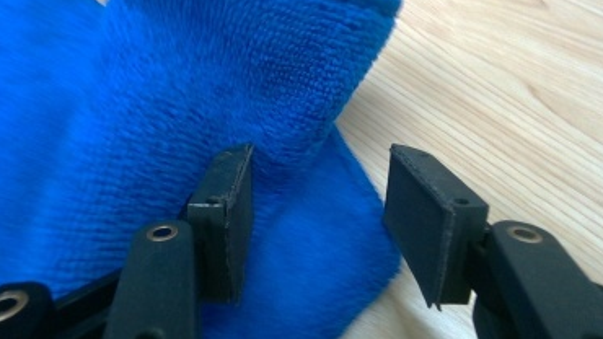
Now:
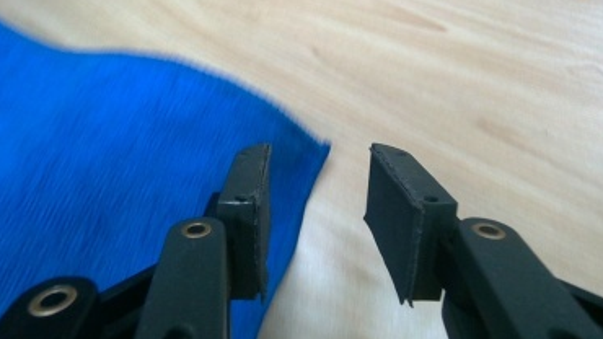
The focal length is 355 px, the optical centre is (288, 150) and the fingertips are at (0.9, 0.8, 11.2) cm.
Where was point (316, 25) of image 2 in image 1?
[530, 52]
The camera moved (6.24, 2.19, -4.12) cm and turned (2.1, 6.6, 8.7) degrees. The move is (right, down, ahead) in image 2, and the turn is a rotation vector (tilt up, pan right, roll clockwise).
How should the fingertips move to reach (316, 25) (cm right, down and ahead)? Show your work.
Same point in image 1: (530, 52)
Lens distortion: small
Corrected for the turn = (530, 52) rotated by (-2.1, -6.6, -8.7) degrees = (457, 42)
Shift in x = 457 - 316 = 141 px
Pixels from centre = 457 - 288 = 169 px
Depth = (focal length × move right - pixels from centre × move ahead) / shift = (355 × 6.24 - 169 × (-4.12)) / 141 = (2215.2 - (-696.28)) / 141 = 2911.48 / 141 = 20.6 cm
Right of the camera = (x - centre x) × depth / focal length = (316 - 288) × 20.6 / 355 = 1.6 cm
Down from the camera = (y - centre y) × depth / focal length = (25 - 150) × 20.6 / 355 = -7.3 cm
Offset = (right, down, depth) - fingertips = (1.6, -7.3, 20.6) - (0.9, 0.8, 11.2) = (0.7, -8.1, 9.4) cm
Between the fingers? no
